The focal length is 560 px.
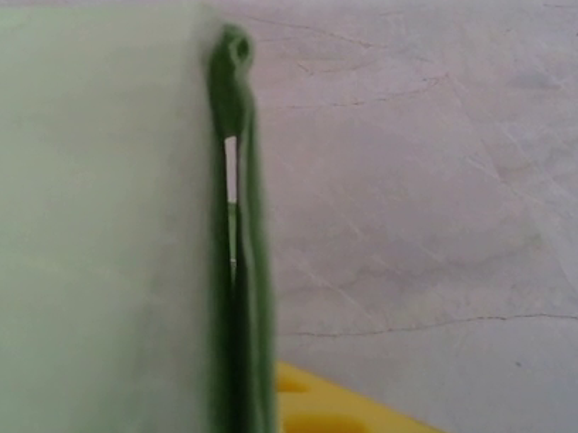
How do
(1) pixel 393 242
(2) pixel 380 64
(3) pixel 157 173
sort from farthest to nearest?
(2) pixel 380 64 → (1) pixel 393 242 → (3) pixel 157 173

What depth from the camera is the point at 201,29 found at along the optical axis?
0.652ft

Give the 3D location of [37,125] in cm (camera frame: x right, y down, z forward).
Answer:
(-7.6, -2.7, 15.8)

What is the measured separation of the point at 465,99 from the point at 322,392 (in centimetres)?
13.5

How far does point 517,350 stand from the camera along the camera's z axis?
161 millimetres

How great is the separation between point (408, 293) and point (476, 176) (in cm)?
4.3

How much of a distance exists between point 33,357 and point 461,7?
6.91 inches

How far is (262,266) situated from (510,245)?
0.07m

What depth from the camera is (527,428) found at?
0.508 ft

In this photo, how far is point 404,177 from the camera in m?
0.18

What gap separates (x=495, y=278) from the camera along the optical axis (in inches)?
6.61

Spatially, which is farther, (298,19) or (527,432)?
(298,19)

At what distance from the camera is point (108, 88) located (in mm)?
168

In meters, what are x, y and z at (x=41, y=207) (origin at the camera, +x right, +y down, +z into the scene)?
(-0.066, -0.002, 0.142)

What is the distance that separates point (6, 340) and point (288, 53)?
0.432 feet

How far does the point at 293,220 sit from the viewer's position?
0.18 metres

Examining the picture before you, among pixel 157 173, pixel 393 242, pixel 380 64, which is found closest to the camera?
pixel 157 173

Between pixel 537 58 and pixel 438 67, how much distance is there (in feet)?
0.10

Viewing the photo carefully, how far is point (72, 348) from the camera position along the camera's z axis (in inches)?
4.85

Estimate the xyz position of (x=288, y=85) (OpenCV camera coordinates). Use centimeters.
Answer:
(0.0, -4.6, 19.3)

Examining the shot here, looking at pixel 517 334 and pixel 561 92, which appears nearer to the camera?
pixel 517 334

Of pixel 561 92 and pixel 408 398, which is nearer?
pixel 408 398

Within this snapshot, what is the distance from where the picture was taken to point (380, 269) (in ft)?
0.56
